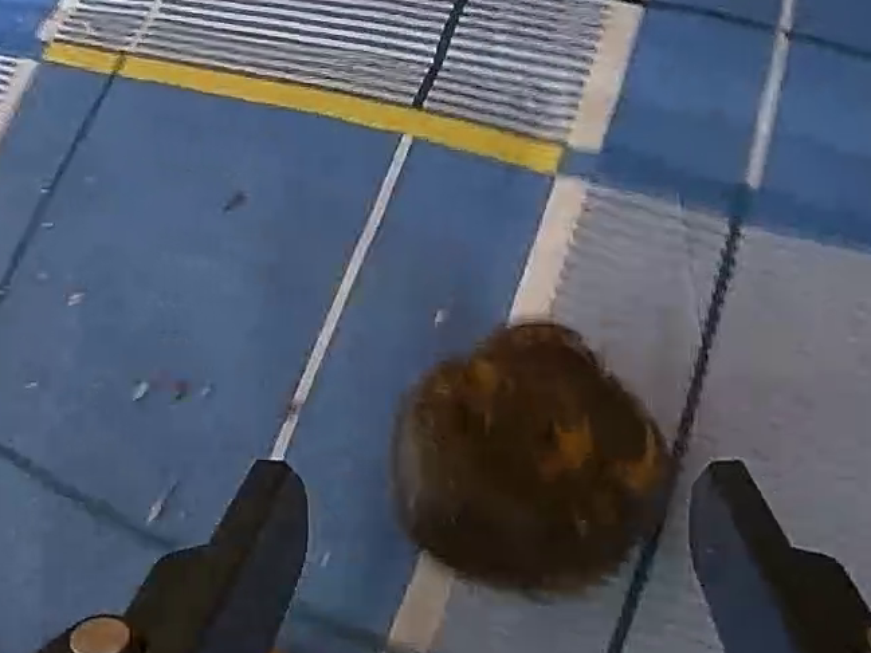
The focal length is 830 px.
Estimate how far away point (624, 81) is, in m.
0.186
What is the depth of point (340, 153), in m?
0.189
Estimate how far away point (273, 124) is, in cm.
19.6
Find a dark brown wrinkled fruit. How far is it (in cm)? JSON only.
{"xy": [532, 460], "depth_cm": 13.0}
